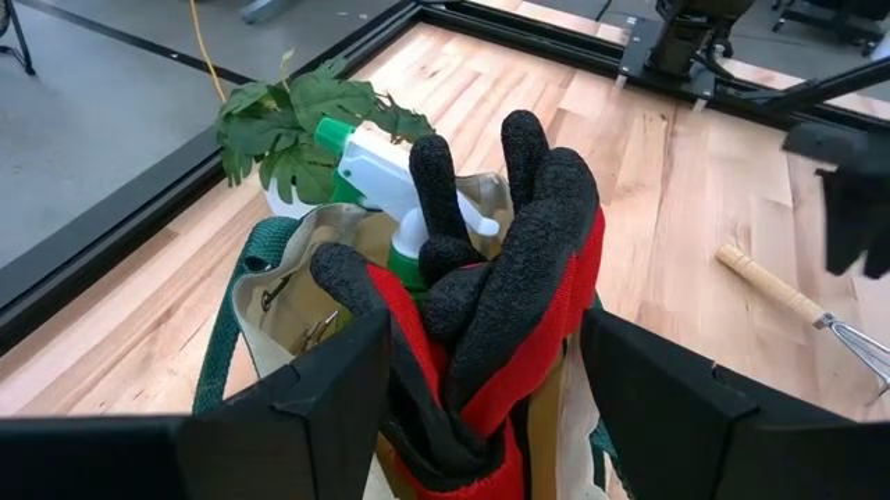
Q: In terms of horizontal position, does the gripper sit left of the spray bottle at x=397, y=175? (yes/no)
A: No
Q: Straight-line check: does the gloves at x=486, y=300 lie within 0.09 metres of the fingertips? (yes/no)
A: Yes
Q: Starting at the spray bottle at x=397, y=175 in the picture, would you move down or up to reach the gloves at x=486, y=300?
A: Down
